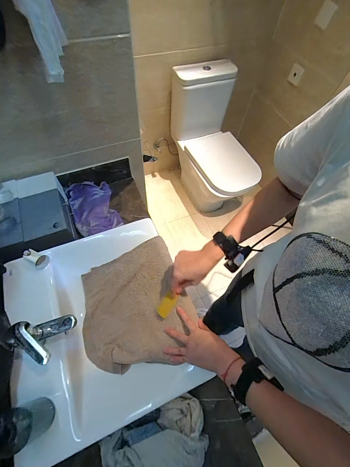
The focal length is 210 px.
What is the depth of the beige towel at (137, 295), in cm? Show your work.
Endpoints: (157, 235), (156, 363)
Real size ≈ 36.3 cm
Apparent size = √((157 - 156)² + (363 - 235)²) = 128 px
Depth = focal length · real size / apparent size = 210 · 36.3 / 128 = 59.6 cm
